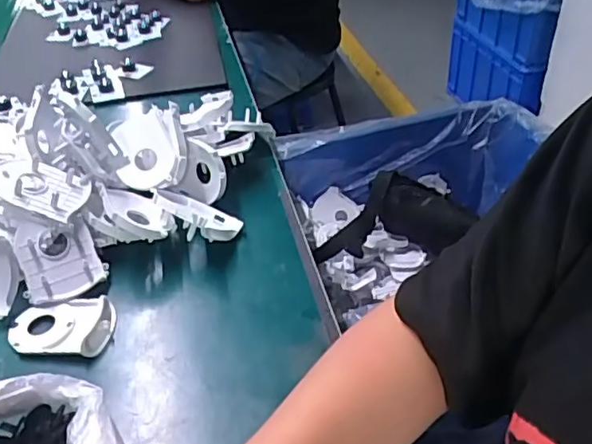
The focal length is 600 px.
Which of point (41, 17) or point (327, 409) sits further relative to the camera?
point (41, 17)

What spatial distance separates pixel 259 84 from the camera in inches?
50.56

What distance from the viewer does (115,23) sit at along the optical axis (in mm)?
975

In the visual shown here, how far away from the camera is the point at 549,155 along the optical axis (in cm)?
30.7

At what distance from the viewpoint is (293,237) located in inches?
22.60

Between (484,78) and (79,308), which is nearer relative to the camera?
(79,308)

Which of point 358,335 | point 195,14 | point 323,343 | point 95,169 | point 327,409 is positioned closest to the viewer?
point 327,409

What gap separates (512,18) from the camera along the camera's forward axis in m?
1.539

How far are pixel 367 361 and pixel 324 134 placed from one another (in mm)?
631

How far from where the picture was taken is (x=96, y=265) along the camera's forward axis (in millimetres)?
526

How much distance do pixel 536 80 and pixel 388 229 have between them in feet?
2.733

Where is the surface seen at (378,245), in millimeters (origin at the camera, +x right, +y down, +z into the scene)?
(130, 39, 968)

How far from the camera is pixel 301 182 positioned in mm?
987

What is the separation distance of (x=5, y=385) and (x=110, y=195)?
0.218 metres

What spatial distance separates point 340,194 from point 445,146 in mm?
189

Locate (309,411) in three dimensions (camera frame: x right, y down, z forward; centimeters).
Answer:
(0.7, 10.4, 32.8)

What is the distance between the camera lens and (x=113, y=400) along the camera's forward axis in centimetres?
43.6

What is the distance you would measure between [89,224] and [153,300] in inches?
3.51

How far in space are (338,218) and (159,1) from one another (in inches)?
19.02

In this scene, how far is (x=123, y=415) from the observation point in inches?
16.74

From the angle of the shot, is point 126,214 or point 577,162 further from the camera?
point 126,214

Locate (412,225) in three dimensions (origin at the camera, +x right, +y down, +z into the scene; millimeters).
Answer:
(184, 7, 971)

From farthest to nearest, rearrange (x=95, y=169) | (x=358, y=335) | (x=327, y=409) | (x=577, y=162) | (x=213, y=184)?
(x=213, y=184)
(x=95, y=169)
(x=358, y=335)
(x=327, y=409)
(x=577, y=162)
